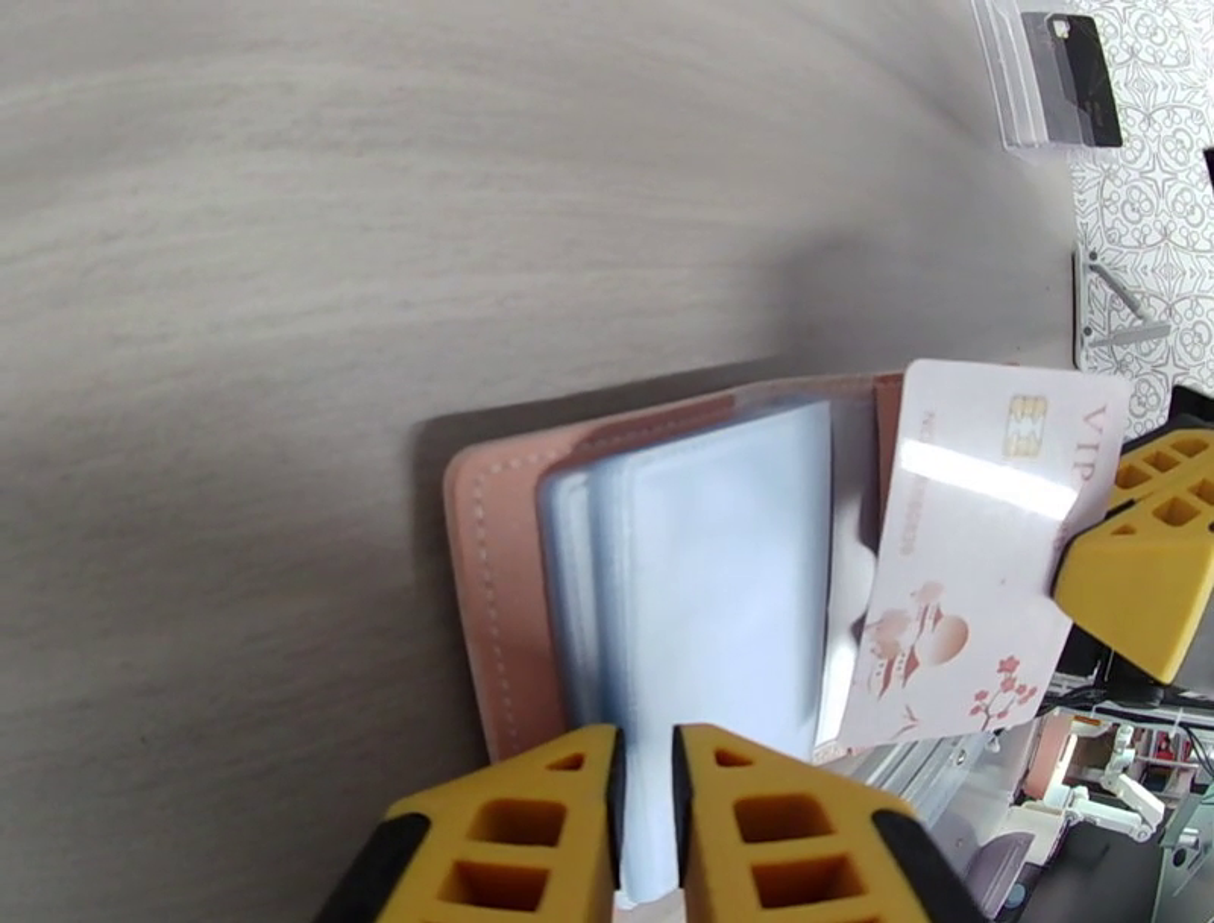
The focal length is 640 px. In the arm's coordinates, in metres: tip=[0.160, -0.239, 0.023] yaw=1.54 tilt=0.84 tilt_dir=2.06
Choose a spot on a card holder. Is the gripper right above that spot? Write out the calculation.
Card holder: pixel (493, 563)
Where the gripper would land: (576, 721)
Offset right in the picture: about -0.018 m
Offset up in the picture: about 0.033 m
Picture right, in the arm's axes = (cos(yaw), sin(yaw)) = (cos(1.54), sin(1.54)) = (0.031, 1.000)
Picture up, in the arm's axes = (-sin(yaw), cos(yaw)) = (-1.000, 0.031)
Move = offset right * picture right + offset up * picture up = -0.018 * (0.031, 1.000) + 0.033 * (-1.000, 0.031) = (-0.034, -0.017) m
Target = tip + move = (0.160, -0.239) + (-0.034, -0.017) = (0.126, -0.256) m
Distance to move = sqrt((-0.034)^2 + (-0.017)^2) = 0.038 m
Lined up (within 0.02 m)? 0.038 >= 0.02, so no
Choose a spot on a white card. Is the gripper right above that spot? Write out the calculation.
White card: pixel (970, 579)
Where the gripper would land: (576, 721)
Offset right in the picture: about 0.060 m
Offset up in the picture: about 0.021 m
Picture right, in the arm's axes = (cos(yaw), sin(yaw)) = (cos(1.54), sin(1.54)) = (0.031, 1.000)
Picture up, in the arm's axes = (-sin(yaw), cos(yaw)) = (-1.000, 0.031)
Move = offset right * picture right + offset up * picture up = 0.060 * (0.031, 1.000) + 0.021 * (-1.000, 0.031) = (-0.019, 0.061) m
Target = tip + move = (0.160, -0.239) + (-0.019, 0.061) = (0.141, -0.178) m
Distance to move = sqrt((-0.019)^2 + 0.061^2) = 0.064 m
Lined up (within 0.02 m)? 0.064 >= 0.02, so no
